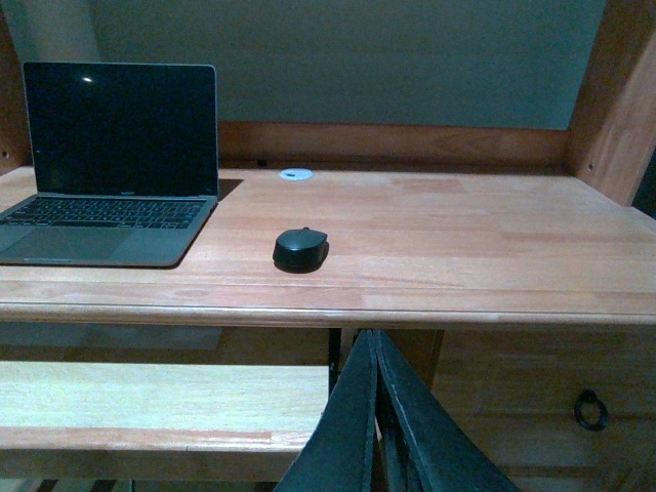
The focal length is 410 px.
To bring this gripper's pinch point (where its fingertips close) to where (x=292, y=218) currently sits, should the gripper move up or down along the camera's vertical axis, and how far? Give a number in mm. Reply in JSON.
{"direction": "up", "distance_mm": 70}

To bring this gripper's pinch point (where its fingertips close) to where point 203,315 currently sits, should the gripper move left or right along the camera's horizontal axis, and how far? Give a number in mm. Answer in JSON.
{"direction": "left", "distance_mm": 134}

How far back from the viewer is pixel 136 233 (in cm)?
54.5

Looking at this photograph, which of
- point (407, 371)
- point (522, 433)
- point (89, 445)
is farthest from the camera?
point (522, 433)

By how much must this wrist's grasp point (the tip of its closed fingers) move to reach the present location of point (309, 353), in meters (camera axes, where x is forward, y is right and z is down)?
(0.357, -0.030, 0.092)

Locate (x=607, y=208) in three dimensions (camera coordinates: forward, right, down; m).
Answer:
(0.650, 0.448, -0.068)

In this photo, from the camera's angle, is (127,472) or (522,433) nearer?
(127,472)

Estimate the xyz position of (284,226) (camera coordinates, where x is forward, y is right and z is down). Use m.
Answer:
(0.585, -0.063, -0.036)

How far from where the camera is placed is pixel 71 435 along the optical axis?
1.174 feet

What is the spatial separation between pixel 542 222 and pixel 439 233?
16.7 cm

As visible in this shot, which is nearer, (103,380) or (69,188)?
(103,380)

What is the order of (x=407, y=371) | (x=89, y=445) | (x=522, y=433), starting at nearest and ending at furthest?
(x=407, y=371) → (x=89, y=445) → (x=522, y=433)

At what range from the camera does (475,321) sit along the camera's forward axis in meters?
0.410

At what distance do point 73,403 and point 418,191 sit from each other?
1.877ft

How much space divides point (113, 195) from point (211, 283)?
1.082ft

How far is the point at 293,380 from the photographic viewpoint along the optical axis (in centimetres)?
42.6

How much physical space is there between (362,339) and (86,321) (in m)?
0.421

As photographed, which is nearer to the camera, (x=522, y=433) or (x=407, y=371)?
(x=407, y=371)

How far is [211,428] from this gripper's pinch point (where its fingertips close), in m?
0.331

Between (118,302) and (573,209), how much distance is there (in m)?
0.659

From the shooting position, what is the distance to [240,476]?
1.217 feet

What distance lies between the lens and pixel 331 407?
0.236ft

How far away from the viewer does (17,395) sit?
406mm

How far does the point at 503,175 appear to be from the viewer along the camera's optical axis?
2.560 ft

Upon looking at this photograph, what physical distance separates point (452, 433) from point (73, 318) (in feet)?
1.481

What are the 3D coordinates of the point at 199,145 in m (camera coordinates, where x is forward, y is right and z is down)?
(0.636, -0.202, -0.166)

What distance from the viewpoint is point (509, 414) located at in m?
0.488
